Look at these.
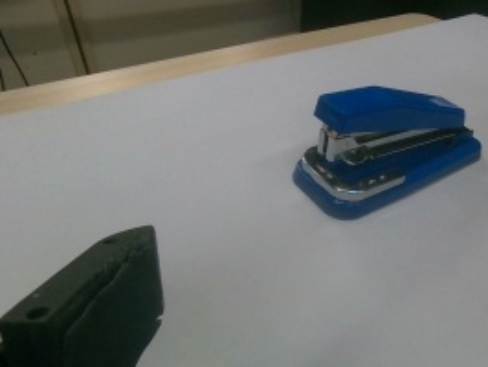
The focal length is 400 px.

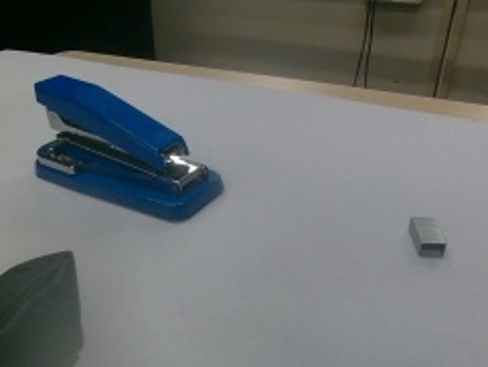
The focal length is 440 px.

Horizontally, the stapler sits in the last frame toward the left.
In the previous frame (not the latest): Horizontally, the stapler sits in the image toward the right.
